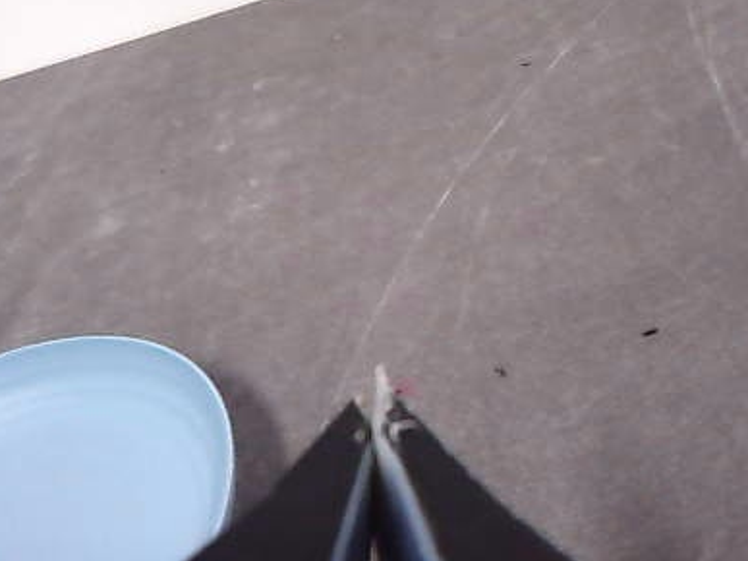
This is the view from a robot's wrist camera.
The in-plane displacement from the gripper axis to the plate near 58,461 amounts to 11.7 centimetres left and 11.7 centimetres down.
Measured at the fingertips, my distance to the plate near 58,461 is 22.9 centimetres.
